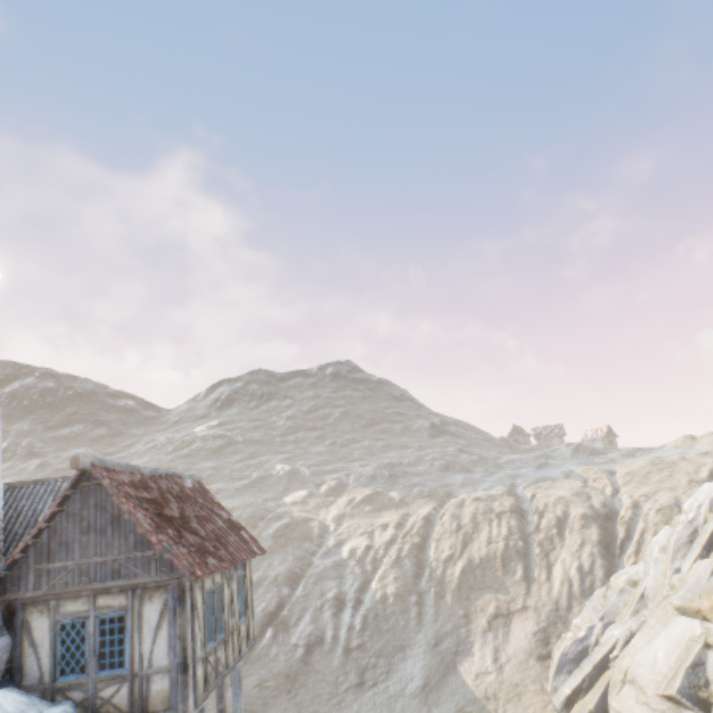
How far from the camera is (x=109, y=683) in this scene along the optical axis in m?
11.6

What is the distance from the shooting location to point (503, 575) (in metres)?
38.2

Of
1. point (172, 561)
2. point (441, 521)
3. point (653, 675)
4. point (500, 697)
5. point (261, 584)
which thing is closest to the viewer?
point (172, 561)

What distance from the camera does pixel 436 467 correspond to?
7362cm

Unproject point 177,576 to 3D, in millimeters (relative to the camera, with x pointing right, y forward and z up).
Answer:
(-4159, 12047, -5288)

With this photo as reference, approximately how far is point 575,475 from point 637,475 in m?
8.46

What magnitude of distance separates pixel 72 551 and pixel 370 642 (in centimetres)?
2758

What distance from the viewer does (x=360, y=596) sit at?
128ft

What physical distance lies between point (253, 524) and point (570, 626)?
3548 cm

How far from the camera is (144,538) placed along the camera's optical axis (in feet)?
40.7

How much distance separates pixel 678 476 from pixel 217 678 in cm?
4719

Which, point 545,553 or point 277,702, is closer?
point 277,702

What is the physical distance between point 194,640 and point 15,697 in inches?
134

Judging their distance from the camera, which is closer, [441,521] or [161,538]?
[161,538]

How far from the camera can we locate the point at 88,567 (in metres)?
12.3

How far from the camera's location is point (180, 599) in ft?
39.7

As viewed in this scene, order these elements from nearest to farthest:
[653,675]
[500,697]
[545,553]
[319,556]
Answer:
[653,675] < [500,697] < [545,553] < [319,556]

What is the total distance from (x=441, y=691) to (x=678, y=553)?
16398mm

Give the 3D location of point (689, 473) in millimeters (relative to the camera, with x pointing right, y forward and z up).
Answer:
(32655, 45721, -11646)

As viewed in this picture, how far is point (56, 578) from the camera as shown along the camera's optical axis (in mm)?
12211

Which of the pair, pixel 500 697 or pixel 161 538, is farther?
pixel 500 697

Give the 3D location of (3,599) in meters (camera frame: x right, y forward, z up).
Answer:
(-7.99, 12.08, -5.67)

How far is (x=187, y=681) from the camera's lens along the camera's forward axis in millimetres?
11527
